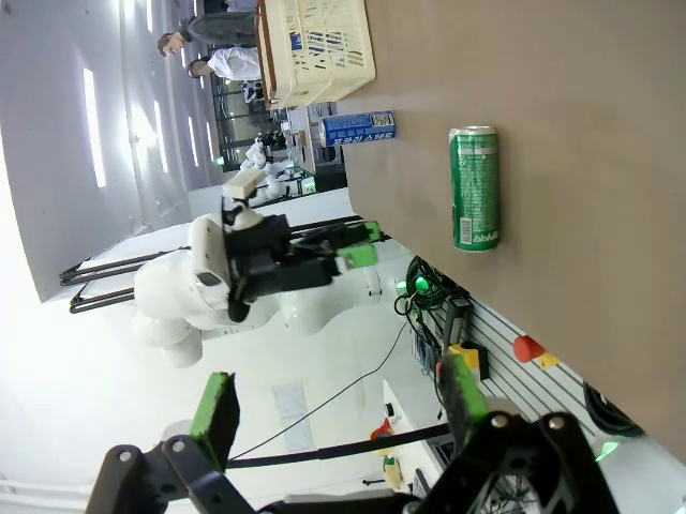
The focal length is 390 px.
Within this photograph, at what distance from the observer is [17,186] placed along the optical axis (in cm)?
161.0

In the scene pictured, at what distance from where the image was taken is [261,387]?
2242mm

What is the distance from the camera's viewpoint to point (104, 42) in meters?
2.754

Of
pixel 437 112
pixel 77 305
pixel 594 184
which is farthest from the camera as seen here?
pixel 77 305

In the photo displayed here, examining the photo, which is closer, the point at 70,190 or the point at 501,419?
the point at 501,419

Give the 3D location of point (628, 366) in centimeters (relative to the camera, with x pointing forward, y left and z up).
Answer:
(25.0, -23.7, -8.5)

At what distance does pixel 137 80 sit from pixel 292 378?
374.2 centimetres

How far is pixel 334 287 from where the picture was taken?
3.270ft

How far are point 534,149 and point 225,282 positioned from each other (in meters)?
0.358

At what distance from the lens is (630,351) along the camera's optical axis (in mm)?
247

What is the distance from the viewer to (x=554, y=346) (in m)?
0.351

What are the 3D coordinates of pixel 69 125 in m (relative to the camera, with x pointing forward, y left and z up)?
(2.220, 2.023, 1.024)

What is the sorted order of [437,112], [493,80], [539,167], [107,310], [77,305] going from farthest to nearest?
[107,310] > [77,305] > [437,112] > [493,80] > [539,167]

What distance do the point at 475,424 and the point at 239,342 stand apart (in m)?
2.117

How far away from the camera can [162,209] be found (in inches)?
166.38

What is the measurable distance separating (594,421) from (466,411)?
16.92 inches

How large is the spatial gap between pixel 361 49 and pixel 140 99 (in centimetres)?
415.6

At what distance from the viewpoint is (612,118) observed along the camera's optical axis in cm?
22.6

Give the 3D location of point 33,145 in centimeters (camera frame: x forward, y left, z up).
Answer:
(176.9, 192.1, 74.1)

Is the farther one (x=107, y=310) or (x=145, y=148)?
(x=145, y=148)

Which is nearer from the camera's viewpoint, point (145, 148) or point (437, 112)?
point (437, 112)

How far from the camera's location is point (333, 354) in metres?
2.255

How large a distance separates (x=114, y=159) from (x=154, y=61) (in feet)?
7.226
